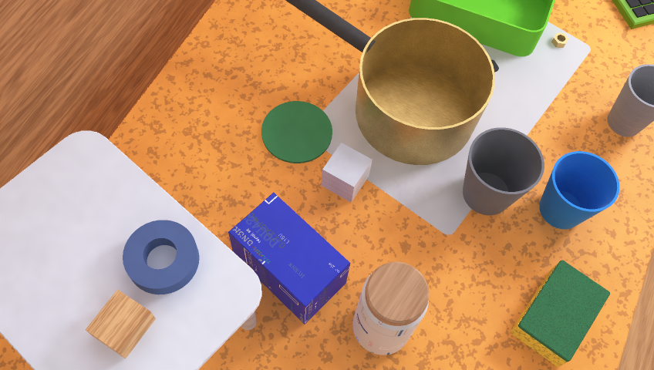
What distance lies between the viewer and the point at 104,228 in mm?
667

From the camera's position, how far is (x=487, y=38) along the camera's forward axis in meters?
0.96

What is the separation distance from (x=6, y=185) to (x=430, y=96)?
0.54m

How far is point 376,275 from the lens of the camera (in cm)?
65.9

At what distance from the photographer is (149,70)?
113.0 cm

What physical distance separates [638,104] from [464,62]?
224 millimetres

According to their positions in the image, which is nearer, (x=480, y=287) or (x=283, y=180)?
(x=480, y=287)

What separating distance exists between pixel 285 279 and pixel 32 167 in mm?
292

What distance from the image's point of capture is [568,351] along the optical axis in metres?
0.74

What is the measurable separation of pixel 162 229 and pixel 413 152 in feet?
1.13

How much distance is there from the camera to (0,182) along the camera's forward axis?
0.89 metres

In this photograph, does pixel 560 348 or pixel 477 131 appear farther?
pixel 477 131

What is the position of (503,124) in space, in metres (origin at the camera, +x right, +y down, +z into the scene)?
(0.242, -0.083, 0.910)

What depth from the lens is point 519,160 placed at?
0.82 metres

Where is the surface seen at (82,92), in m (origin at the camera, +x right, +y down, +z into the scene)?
(-0.360, -0.136, 0.973)

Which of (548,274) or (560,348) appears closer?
(560,348)

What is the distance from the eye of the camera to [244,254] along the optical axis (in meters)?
0.76
